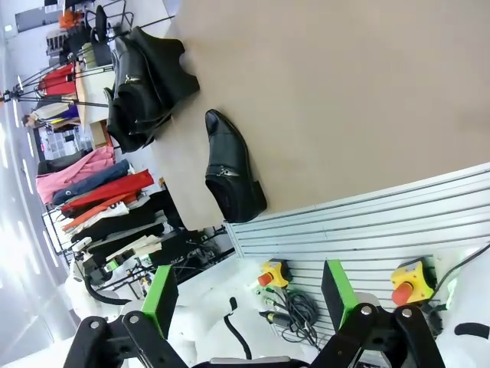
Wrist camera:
Up or down in the image: which way must the red button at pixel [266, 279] move to reach the shoe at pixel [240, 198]?
up
Depth from the camera, the shoe as reference: is the red button farther or closer?
farther
Is the shoe narrow enough for a parallel gripper with a 200 millimeters stroke? (yes/no)
yes
